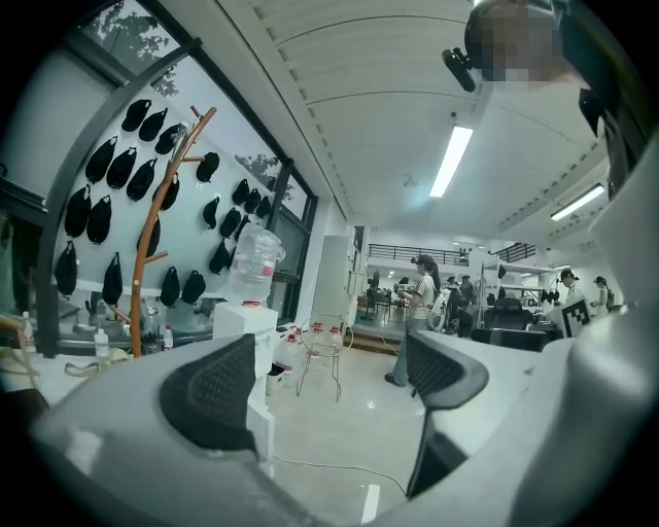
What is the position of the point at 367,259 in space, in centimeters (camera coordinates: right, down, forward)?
(77.7, -1.2, 328.8)

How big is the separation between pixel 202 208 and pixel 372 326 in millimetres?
3615

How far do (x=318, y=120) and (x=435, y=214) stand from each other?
2984 millimetres

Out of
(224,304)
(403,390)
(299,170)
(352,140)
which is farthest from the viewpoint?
(299,170)

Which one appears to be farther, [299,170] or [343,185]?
[343,185]

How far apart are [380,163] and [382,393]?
9.780 feet

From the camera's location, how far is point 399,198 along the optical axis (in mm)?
2799

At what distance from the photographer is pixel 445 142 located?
1.385 meters

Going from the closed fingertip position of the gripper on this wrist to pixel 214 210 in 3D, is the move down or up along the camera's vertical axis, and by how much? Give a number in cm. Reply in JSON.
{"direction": "up", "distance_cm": 45.1}

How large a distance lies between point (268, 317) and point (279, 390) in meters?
0.933

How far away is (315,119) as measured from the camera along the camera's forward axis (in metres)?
1.486

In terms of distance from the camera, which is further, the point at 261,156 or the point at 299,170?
the point at 299,170

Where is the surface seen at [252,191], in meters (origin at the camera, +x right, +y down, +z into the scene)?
(-0.806, -0.709, 1.433)

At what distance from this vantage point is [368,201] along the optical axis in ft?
10.324

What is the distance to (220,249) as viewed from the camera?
116.4 centimetres

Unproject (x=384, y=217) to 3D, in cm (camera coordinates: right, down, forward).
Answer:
(134.7, -107.6, 371.8)

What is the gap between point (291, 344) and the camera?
1391mm

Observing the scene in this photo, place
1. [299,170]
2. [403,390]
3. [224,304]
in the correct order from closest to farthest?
1. [224,304]
2. [403,390]
3. [299,170]

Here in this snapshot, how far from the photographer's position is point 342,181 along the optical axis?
8.713ft

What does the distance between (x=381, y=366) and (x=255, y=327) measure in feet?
6.618

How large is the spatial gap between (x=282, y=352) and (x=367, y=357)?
1.542 m

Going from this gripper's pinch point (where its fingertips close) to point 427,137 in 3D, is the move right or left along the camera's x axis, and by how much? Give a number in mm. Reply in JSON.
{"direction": "right", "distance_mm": 1168}

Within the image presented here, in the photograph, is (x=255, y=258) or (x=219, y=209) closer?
(x=255, y=258)

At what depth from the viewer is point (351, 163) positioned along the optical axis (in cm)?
216.3

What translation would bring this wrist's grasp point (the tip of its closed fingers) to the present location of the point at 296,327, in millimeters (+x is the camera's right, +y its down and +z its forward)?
(-427, 761, 1653)

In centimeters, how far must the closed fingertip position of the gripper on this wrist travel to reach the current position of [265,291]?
93.1

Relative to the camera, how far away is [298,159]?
72.13 inches
